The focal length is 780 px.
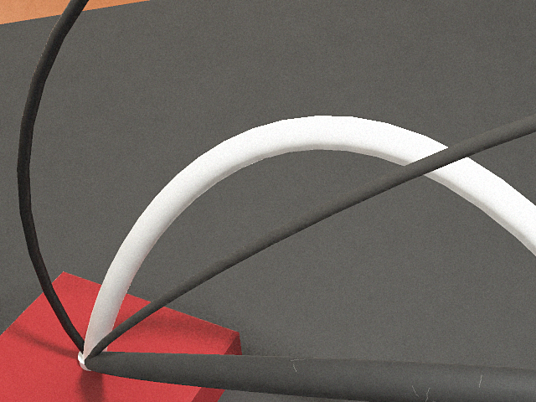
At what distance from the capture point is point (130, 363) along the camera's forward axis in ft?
0.954

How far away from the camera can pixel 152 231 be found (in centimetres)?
30.8

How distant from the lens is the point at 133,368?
0.939 ft

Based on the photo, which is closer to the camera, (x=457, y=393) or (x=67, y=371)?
(x=457, y=393)

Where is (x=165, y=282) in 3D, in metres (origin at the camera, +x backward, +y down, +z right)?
(-0.486, 0.051, -0.064)

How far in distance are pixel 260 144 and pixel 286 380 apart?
0.305 ft

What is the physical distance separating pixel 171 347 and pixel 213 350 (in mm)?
22

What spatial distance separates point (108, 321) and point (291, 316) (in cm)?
13.1

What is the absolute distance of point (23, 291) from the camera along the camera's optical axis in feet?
1.603

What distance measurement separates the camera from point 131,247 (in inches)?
12.53

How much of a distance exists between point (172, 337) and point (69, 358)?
0.054 meters

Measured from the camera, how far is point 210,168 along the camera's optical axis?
28.1 cm

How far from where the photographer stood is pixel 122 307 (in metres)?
0.431

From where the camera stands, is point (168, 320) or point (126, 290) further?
point (168, 320)

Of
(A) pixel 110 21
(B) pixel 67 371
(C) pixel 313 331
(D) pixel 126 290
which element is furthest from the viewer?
(A) pixel 110 21

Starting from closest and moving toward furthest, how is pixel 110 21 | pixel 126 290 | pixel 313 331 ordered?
pixel 126 290 → pixel 313 331 → pixel 110 21

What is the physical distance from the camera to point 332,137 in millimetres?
257

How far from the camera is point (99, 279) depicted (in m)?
0.492

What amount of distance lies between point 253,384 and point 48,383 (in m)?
0.212

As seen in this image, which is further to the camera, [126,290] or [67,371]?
[67,371]

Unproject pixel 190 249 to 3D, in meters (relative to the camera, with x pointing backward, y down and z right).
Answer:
(-0.508, 0.032, -0.051)

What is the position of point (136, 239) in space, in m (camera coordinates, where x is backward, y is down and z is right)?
(-0.314, 0.015, -0.053)
